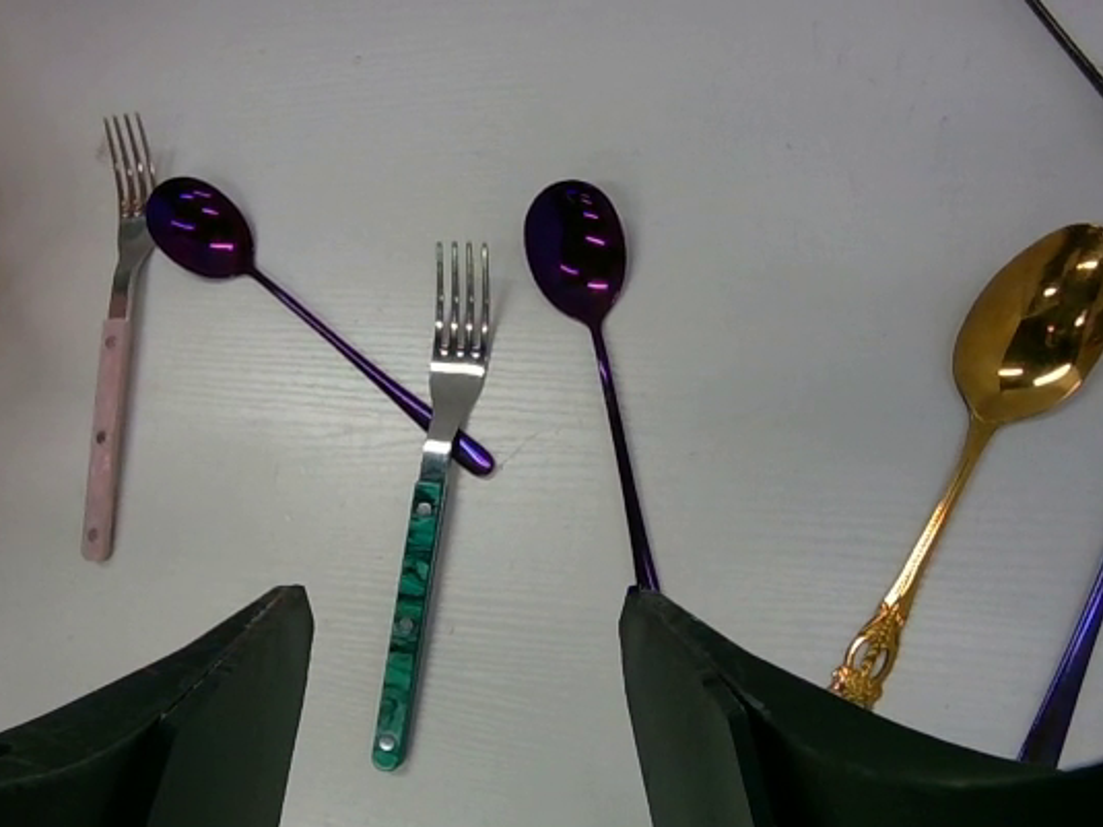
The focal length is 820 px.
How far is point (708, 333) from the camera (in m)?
0.317
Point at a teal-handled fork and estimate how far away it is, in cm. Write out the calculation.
Location: (460, 341)
Opposite edges: (405, 758), (470, 245)
Apparent size = sqrt((470 - 405)^2 + (758 - 245)^2) = 517 px
Actual size: about 20.9 cm
Depth = focal length * actual size / apparent size = 820 * 20.9 / 517 = 33.1 cm
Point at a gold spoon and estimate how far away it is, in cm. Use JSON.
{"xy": [1038, 328], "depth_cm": 26.3}
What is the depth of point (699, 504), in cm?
30.7
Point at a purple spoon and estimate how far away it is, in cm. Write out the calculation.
Location: (572, 227)
Opposite edges: (559, 182), (651, 548)
Apparent size = sqrt((651 - 559)^2 + (548 - 182)^2) = 377 px
Actual size: about 14.7 cm
Depth = focal length * actual size / apparent size = 820 * 14.7 / 377 = 32.0 cm
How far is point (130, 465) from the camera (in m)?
0.379
